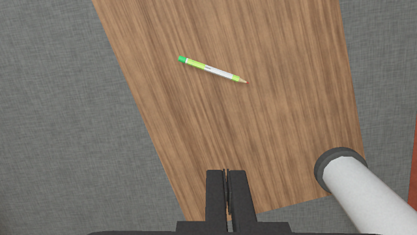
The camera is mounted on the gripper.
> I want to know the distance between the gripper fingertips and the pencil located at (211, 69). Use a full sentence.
Measured from the fingertips, the pencil located at (211, 69) is 11.6 inches away.
